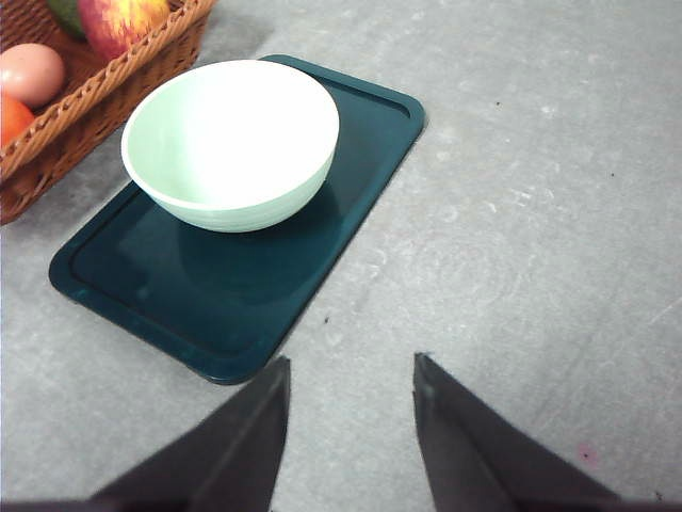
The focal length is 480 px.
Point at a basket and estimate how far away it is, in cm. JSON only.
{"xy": [100, 95], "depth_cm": 33.4}
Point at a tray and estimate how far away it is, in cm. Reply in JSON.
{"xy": [216, 299], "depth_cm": 30.1}
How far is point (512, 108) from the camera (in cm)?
39.9
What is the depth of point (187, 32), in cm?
38.9
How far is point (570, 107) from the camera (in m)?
0.398
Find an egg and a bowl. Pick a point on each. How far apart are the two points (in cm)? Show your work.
Egg: pixel (32, 68), depth ≈ 36.7 cm
Bowl: pixel (230, 144), depth ≈ 35.0 cm
Gap across the image ≈ 16.7 cm
Depth gap = 36.7 - 35.0 = 1.7 cm
Total distance = √(gap across the image² + depth gap²) = √(16.7² + 1.7²) = 16.8 cm
